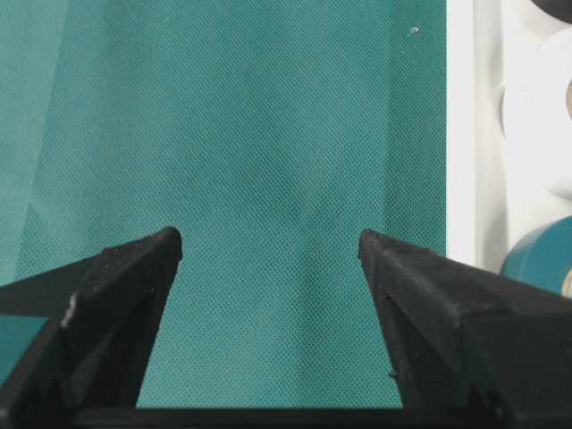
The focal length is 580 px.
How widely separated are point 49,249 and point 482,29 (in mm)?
211

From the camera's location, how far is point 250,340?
0.755 feet

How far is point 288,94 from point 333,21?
0.04 metres

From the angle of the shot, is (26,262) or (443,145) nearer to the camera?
(26,262)

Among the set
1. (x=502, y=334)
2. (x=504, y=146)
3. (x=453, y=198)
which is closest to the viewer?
(x=502, y=334)

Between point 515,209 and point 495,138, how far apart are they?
0.106 ft

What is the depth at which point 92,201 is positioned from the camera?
0.23m

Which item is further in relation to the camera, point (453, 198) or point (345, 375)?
point (345, 375)

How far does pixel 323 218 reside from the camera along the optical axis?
24.3cm

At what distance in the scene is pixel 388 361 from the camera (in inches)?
9.18

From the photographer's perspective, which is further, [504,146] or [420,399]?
[504,146]

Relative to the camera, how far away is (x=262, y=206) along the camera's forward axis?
24.2 centimetres

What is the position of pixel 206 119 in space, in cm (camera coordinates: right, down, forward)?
(-3.3, -4.4, 24.8)

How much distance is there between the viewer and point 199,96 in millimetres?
250

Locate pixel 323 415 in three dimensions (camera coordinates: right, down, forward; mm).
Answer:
(5, 25, 77)

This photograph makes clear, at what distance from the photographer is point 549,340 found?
8.2 cm

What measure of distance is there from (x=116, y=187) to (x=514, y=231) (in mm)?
168

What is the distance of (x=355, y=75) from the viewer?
0.26 meters

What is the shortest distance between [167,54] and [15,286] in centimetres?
17.4

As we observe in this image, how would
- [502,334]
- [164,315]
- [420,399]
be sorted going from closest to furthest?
[502,334], [420,399], [164,315]

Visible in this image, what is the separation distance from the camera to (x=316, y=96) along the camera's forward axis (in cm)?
25.5

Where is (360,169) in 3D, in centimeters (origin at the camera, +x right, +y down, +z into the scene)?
(3.4, -2.3, 24.9)

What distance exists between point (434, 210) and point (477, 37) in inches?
3.32
